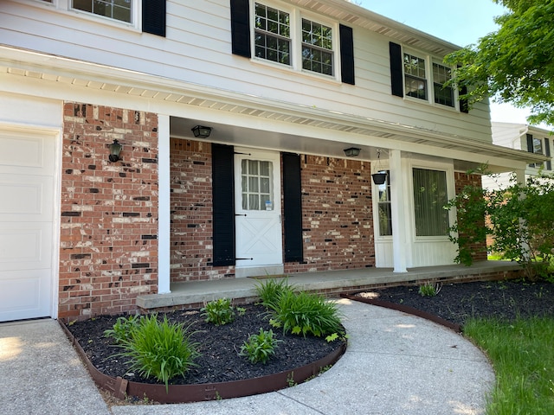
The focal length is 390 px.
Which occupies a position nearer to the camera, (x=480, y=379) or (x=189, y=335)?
(x=480, y=379)

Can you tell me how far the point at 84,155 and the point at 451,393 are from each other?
4538 millimetres

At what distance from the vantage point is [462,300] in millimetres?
6043

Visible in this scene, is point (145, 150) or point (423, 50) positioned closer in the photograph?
point (145, 150)

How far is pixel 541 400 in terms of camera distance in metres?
2.71

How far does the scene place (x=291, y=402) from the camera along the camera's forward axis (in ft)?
9.04

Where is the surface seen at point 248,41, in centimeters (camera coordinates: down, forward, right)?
(-278, 658, -47)

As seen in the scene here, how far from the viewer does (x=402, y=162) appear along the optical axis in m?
8.67

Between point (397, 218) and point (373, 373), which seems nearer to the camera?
point (373, 373)

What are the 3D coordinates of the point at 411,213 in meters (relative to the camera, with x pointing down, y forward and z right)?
(0.12, 8.65, 2.95)

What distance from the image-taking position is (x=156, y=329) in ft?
10.1

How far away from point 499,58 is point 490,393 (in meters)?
5.97

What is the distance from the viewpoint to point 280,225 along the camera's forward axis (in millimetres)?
7465

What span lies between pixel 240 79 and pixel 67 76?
9.11ft

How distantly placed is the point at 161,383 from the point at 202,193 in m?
4.14

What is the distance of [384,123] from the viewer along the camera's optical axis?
699 centimetres

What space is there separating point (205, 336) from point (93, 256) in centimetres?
184

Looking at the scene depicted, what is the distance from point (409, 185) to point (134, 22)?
6236 millimetres

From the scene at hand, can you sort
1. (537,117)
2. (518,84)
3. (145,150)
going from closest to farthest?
(145,150) → (518,84) → (537,117)

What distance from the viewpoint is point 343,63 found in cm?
774

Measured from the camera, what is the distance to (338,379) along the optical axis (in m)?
3.20

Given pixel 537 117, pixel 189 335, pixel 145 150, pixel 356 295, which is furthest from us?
pixel 537 117

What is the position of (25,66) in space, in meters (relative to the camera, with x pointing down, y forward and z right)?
(-1.48, 4.13, -2.64)
